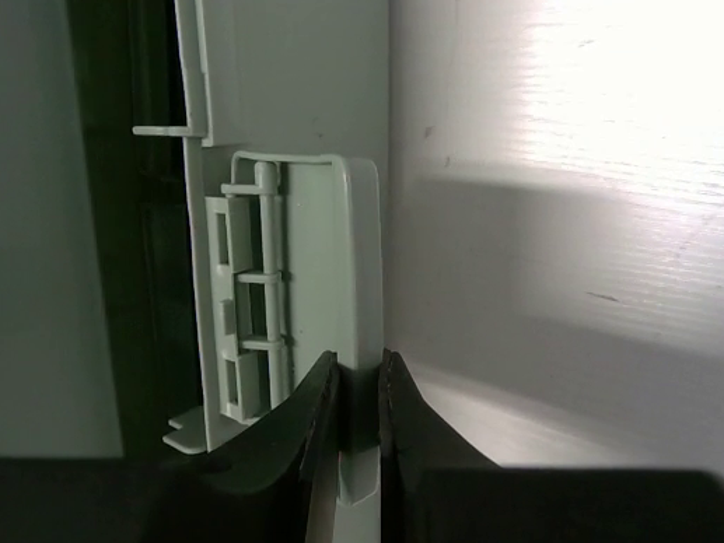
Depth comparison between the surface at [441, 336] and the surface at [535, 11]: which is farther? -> surface at [441, 336]
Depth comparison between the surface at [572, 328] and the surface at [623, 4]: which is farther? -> surface at [572, 328]
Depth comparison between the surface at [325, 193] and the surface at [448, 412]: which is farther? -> surface at [448, 412]
